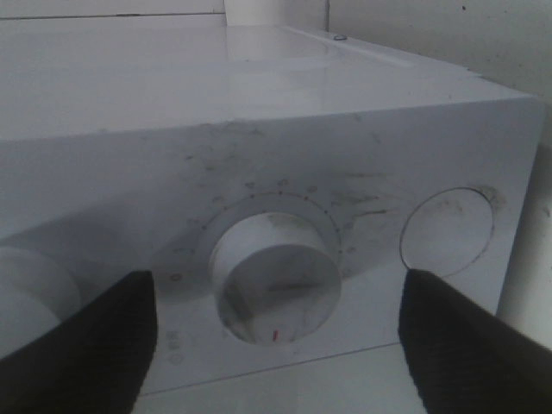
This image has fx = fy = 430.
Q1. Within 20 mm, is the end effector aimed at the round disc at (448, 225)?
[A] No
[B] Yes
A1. [A] No

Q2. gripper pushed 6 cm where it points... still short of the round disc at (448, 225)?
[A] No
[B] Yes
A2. [A] No

